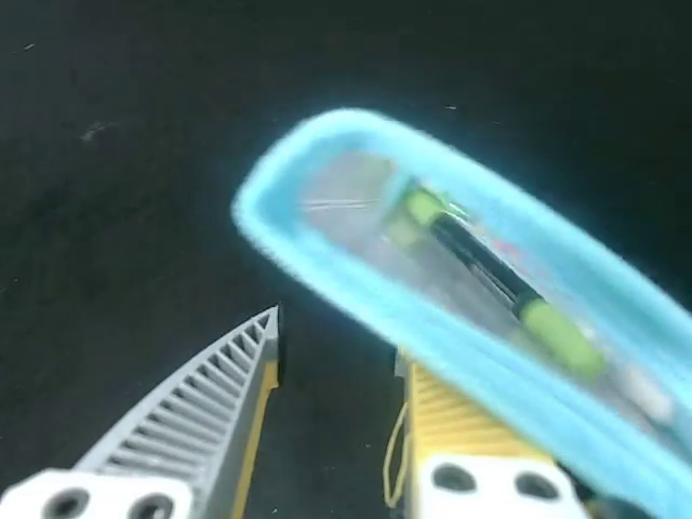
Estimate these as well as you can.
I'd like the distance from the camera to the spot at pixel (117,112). 33.0 centimeters
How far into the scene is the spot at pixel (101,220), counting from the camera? 31.0 centimeters
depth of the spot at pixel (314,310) 28.2 centimeters
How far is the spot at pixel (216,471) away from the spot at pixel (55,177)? 29.3 centimeters
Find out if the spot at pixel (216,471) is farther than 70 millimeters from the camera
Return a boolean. true
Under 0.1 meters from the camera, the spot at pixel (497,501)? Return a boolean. true
